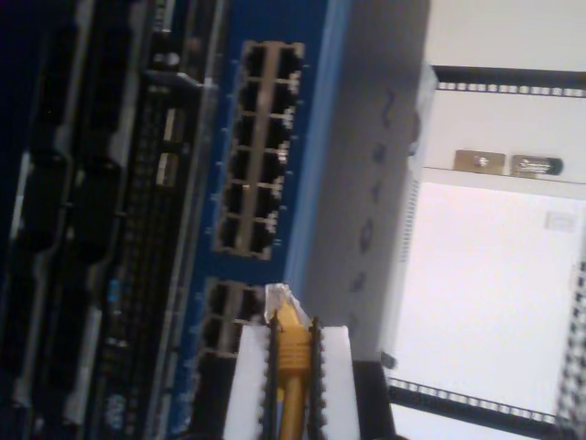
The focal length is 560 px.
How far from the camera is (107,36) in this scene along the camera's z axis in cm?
23.4

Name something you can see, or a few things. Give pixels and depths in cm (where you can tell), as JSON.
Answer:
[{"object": "network switch", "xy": [276, 148], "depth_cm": 22.3}, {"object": "cable", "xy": [291, 368]}]

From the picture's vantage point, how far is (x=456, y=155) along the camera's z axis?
292.0 cm

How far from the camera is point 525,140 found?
2812 mm

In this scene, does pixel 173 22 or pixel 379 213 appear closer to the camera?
pixel 173 22

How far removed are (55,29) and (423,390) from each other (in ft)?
2.641

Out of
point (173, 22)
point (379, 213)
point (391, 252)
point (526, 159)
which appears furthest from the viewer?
point (526, 159)

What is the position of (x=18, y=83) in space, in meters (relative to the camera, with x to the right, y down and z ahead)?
(-0.127, -0.061, 0.255)

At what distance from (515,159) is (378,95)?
8.922ft

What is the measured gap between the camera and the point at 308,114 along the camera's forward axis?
8.77 inches

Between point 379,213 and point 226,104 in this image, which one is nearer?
point 226,104

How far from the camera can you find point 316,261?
0.815 feet

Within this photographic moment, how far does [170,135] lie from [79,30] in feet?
0.209

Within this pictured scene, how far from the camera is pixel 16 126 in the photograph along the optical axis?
0.253 m

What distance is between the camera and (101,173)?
9.28 inches

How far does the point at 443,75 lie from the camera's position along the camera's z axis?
31.94 inches

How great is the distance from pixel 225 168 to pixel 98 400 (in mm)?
110

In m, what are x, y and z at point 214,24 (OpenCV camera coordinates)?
(-0.035, -0.079, 0.228)
